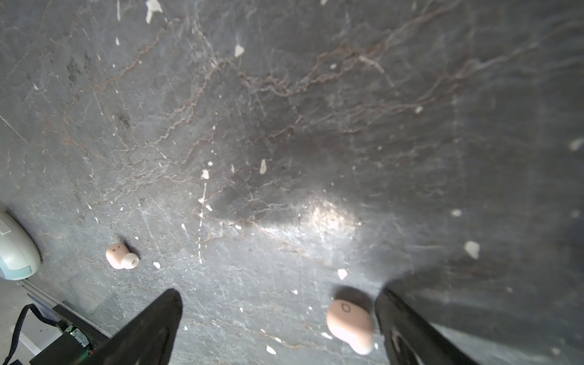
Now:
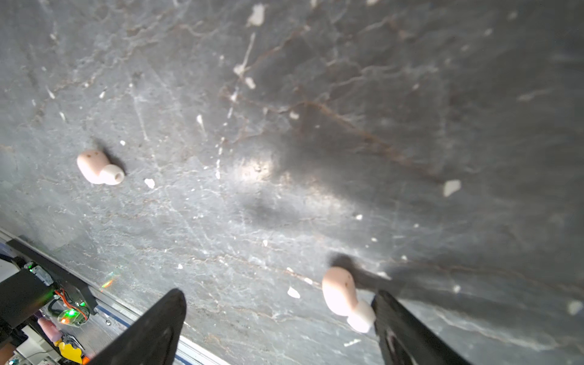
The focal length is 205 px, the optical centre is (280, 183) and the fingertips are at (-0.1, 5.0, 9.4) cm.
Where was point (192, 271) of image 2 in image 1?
[195, 332]
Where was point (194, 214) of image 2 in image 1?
[189, 288]
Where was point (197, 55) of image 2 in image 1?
[176, 191]
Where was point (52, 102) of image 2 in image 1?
[90, 211]
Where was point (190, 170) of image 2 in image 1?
[182, 257]
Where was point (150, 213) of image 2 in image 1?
[159, 286]
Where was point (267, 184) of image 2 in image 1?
[233, 268]
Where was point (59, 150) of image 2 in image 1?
[94, 240]
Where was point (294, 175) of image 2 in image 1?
[248, 263]
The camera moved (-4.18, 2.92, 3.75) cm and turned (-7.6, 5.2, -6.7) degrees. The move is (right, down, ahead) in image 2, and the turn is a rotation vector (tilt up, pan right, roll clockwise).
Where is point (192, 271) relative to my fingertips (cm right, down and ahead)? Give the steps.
Same point in image 1: (195, 332)
Lens distortion: small
With the camera's turn undone = (195, 332) rotated by (7.6, -5.2, 6.7) degrees = (165, 288)
Disparity in x = 165 - 192 = -27 px
Pixels from centre = 165 - 280 = -115 px
Depth = (focal length * move right - pixels from centre * move ahead) / disparity = (205 * (-4.18) - (-115) * 3.75) / (-27) = (-856.9 - (-431.25)) / (-27) = -425.65 / (-27) = 15.8 cm
Right of the camera: about -6.8 cm
Down from the camera: about 6.4 cm
Offset = (right, down, depth) - fingertips = (-6.8, 6.4, 15.8) - (-0.1, 5.0, 9.4) = (-6.7, 1.4, 6.4) cm
Between the fingers? no
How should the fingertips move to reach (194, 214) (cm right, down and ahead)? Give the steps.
Same point in image 1: (189, 288)
Lens distortion: small, but non-square pixels can throw off triangulation
Depth by eye: about 13.0 cm
Right of the camera = (x - centre x) * depth / focal length = (194 - 280) * 13.0 / 205 = -5.5 cm
Down from the camera = (y - centre y) * depth / focal length = (214 - 183) * 13.0 / 205 = 2.0 cm
Offset = (right, down, depth) - fingertips = (-5.5, 2.0, 13.0) - (-0.1, 5.0, 9.4) = (-5.4, -3.0, 3.6) cm
Between the fingers? no
